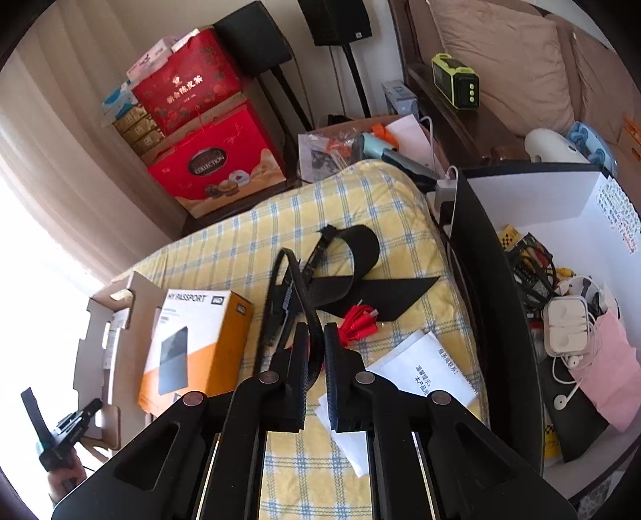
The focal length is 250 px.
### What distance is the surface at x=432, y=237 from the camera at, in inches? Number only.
8.7

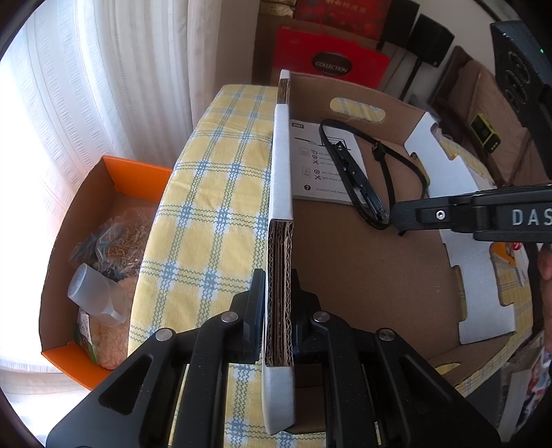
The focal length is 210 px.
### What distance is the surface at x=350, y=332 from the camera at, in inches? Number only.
2.7

